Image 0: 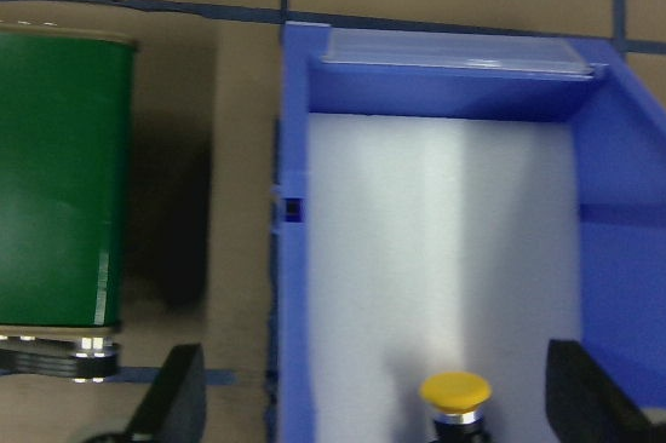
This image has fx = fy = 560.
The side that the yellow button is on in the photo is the right.
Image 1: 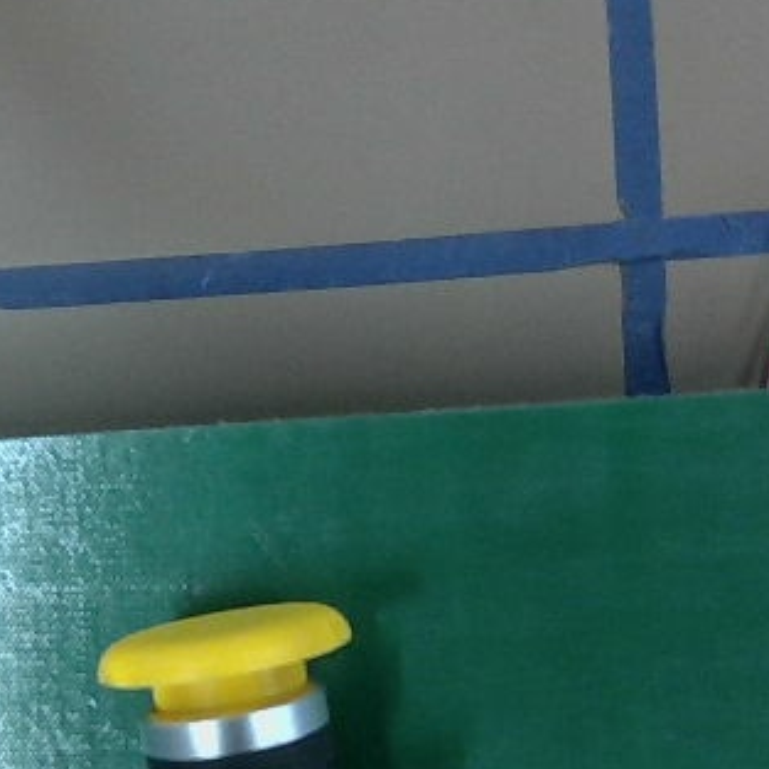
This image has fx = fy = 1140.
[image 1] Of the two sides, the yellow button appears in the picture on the left.
